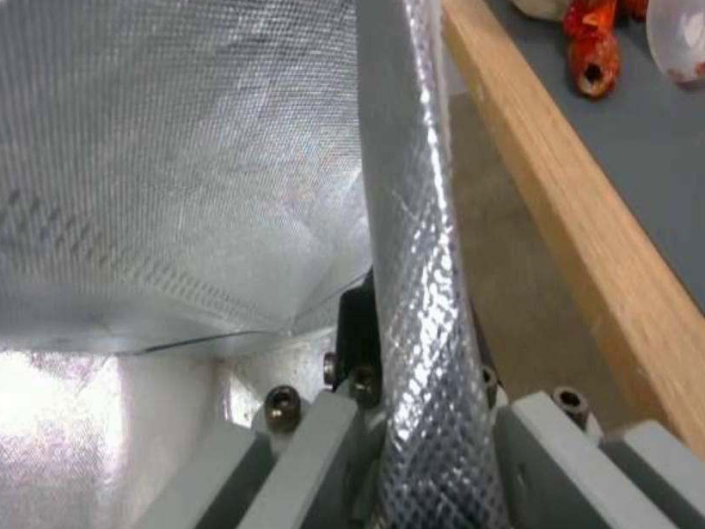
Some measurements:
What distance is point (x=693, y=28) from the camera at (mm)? The depth is 235 mm.
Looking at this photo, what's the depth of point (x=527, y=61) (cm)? Around 28.9 cm.
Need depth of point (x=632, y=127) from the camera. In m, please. 0.237 m, roughly.
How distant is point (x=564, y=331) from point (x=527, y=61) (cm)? 85.2 cm or so.
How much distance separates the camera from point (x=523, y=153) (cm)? Estimated at 24.0 cm.
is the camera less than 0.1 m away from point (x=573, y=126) no
